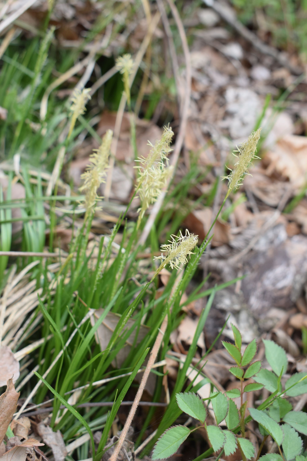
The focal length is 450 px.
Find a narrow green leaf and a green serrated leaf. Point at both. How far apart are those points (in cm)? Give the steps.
Narrow green leaf: at (69, 408), depth ≈ 14.3 cm
Green serrated leaf: at (268, 424), depth ≈ 14.8 cm
Offset across the image ≈ 6.5 cm
Depth offset = 14.8 − 14.3 = 0.5 cm
Distance = √(offset across the image² + depth offset²) = √(6.5² + 0.5²) = 6.5 cm
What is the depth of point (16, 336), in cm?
18.6
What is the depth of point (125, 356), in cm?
18.8
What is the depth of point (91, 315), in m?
0.173
